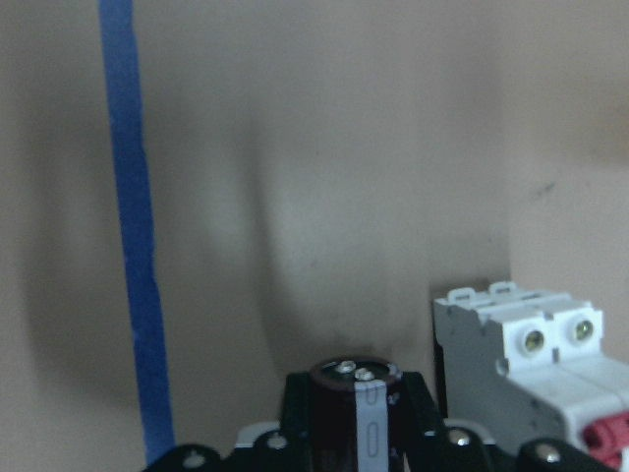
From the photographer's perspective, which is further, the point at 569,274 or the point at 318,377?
the point at 569,274

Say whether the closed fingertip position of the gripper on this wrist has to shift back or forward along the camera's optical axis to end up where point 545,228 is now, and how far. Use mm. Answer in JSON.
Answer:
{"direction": "forward", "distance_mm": 25}

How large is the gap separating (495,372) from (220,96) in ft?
0.405

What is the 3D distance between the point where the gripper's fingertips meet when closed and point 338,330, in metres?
0.025

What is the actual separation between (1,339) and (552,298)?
177 millimetres

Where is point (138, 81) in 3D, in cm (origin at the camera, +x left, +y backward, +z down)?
(5.7, -14.4, -4.9)

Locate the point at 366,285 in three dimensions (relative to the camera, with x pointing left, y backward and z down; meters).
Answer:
(-0.017, -0.167, 0.019)

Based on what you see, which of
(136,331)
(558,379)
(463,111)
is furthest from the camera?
(463,111)

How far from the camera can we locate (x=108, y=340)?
0.147 metres

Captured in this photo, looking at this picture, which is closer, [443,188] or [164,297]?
[164,297]

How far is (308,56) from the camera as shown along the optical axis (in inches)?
6.15

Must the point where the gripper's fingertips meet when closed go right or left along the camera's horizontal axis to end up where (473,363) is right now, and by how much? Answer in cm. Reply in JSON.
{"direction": "right", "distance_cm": 3.9}

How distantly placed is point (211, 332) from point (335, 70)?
0.100 meters

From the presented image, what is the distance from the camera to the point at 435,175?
0.561 ft

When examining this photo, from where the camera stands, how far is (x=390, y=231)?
16.8 cm

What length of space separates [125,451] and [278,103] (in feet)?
0.418

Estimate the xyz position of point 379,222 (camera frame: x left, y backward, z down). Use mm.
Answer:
(-22, -167, -5)

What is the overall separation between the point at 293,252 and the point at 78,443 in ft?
0.308

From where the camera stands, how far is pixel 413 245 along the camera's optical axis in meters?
0.171

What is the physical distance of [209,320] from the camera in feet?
0.507

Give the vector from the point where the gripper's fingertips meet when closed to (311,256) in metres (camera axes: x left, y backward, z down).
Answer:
(0.015, -0.001, -0.051)

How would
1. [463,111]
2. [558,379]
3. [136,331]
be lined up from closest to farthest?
[558,379]
[136,331]
[463,111]

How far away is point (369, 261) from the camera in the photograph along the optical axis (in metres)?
0.167

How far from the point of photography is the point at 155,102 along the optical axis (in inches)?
5.72

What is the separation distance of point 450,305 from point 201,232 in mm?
90

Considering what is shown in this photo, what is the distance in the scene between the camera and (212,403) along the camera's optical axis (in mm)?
157
